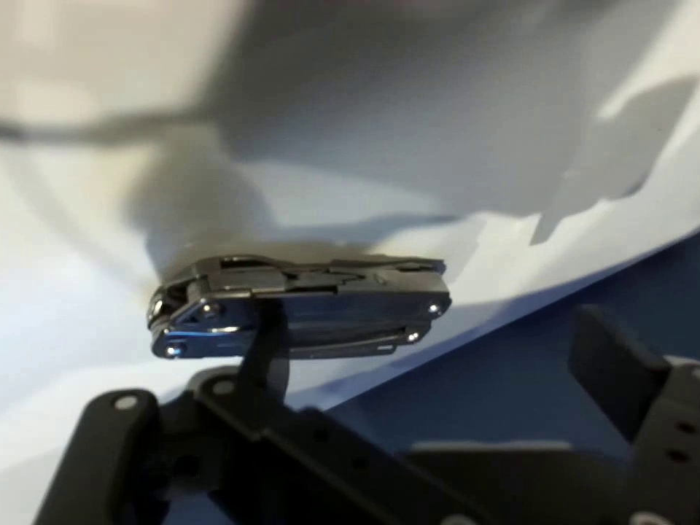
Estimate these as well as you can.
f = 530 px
the surface at (247,235) range from camera	14.7 centimeters
the surface at (119,176) range from camera	11.9 centimeters
the surface at (431,488) range from camera	7.6 centimeters
the surface at (131,194) range from camera	12.4 centimeters
the surface at (537,251) range from camera	20.5 centimeters
the surface at (135,39) range from camera	9.7 centimeters
the surface at (1,76) camera depth	9.4 centimeters
3D dist the surface at (1,76) to the surface at (247,235)	6.8 centimeters
